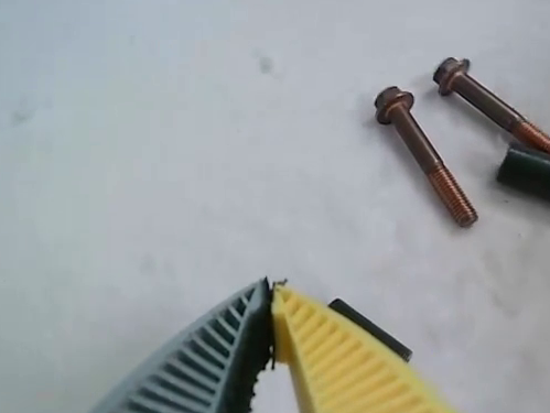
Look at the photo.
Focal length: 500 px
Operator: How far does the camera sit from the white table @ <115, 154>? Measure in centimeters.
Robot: ~26.0 cm
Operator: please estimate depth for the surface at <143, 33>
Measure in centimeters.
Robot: ~31.0 cm
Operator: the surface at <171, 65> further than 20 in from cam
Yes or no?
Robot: no
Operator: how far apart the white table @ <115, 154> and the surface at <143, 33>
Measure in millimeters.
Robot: ~94 mm
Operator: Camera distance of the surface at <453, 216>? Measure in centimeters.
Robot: ~21.0 cm
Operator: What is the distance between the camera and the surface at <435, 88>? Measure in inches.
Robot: ~9.9 in
